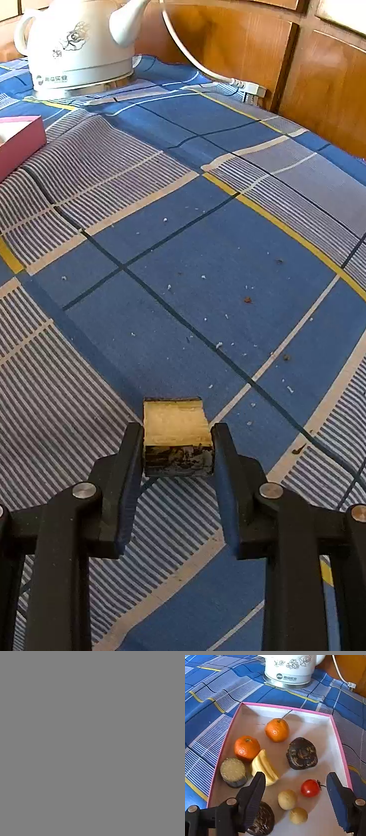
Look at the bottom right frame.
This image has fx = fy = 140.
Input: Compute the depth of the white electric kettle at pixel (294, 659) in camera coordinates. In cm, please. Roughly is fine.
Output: Roughly 31 cm from the viewpoint.
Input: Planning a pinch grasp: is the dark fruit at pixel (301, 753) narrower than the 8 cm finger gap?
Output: Yep.
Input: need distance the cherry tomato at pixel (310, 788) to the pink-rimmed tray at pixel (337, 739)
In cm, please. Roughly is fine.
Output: Looks like 11 cm.
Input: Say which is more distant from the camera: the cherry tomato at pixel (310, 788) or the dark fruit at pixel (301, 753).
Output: It's the dark fruit.
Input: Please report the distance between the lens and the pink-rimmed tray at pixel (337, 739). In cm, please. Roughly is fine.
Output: 24 cm.
